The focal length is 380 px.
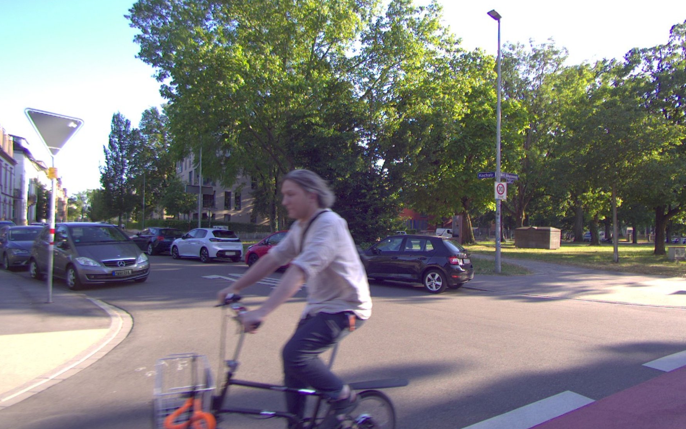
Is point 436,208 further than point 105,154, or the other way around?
point 105,154

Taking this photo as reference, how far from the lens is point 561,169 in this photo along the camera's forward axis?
17611mm

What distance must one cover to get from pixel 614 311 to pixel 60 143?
1113cm

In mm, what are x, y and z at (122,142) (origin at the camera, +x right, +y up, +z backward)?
(-25480, 8008, -44659)

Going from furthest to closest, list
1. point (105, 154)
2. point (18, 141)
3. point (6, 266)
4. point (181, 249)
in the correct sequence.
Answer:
point (18, 141) > point (105, 154) > point (181, 249) > point (6, 266)

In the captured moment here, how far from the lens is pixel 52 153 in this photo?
728 centimetres

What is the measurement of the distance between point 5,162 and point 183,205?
2258 cm

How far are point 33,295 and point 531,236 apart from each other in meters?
30.7

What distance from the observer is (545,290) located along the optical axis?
1003 centimetres

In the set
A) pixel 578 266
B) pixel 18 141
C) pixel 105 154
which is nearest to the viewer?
pixel 578 266

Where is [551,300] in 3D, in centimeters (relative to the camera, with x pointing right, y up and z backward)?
(467, -185, -843)

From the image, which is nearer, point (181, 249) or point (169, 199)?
point (181, 249)

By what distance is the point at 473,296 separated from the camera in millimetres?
8745

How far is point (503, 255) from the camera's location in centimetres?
1759

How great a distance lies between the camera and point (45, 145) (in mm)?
7324

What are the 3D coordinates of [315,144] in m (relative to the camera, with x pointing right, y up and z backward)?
(-1.49, 3.73, -21.24)

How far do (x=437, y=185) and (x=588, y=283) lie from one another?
15918 mm

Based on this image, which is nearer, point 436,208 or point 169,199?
point 436,208

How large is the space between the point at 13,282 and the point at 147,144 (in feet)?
198

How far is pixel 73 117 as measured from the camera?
7619mm

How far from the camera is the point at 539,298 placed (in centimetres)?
858

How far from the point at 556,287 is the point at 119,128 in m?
47.2

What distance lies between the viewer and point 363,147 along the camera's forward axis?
20.9 m
